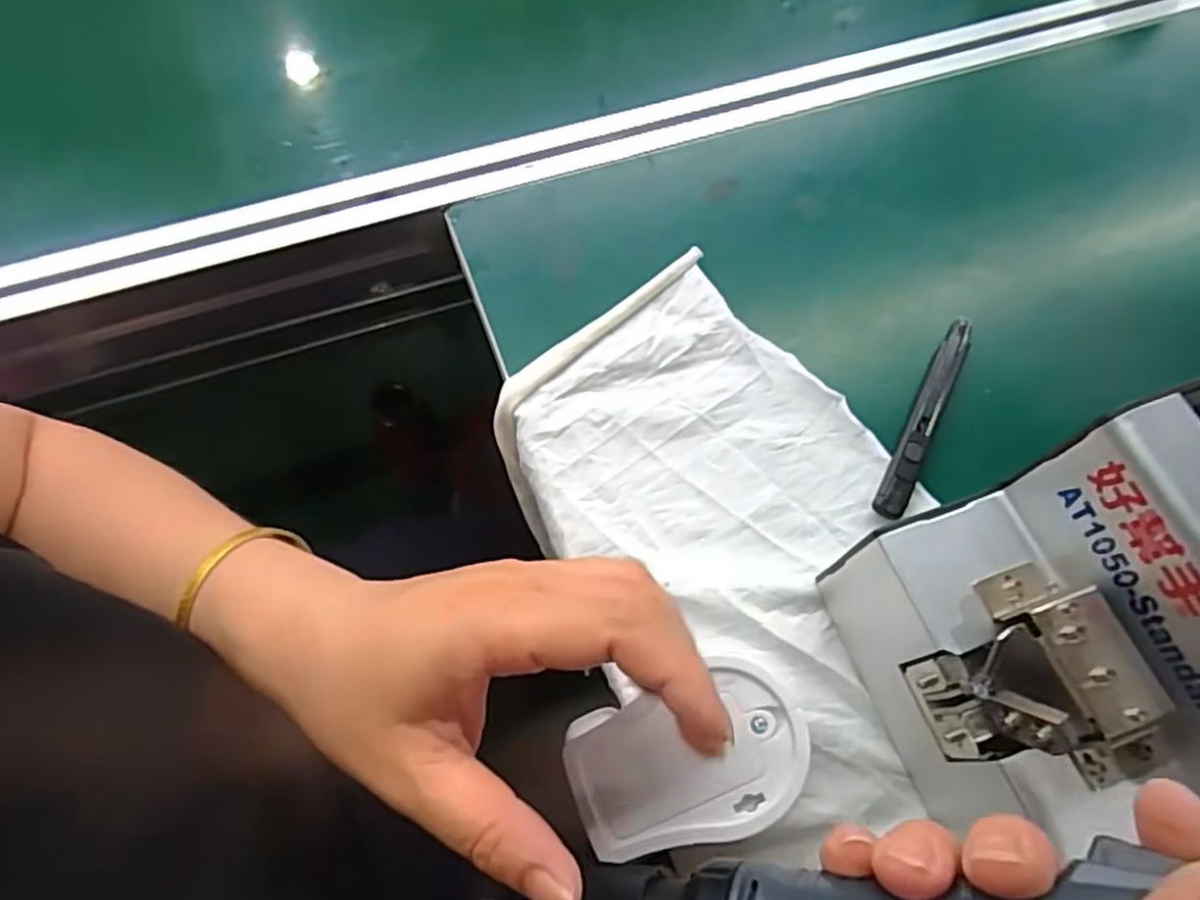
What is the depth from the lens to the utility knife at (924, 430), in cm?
37.5
